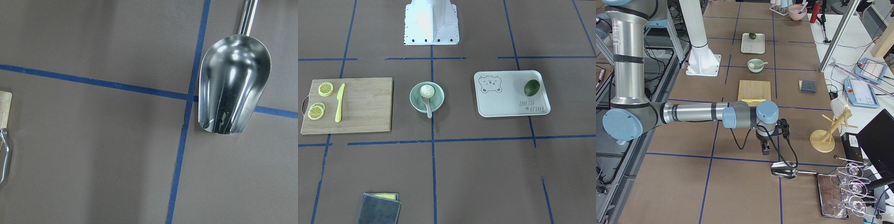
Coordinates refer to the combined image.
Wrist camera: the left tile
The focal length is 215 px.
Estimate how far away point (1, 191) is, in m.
0.369
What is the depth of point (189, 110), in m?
0.351
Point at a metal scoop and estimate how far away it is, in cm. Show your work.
Location: (233, 83)
Opposite edges: (204, 55), (268, 79)
Size in pixels = √((268 − 204)² + (79 − 55)²) = 68 px
True size ≈ 9.7 cm
Distance from the camera = focal length × true size / size in pixels = 215 × 9.7 / 68 = 30.7 cm
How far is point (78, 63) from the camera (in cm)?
36.6
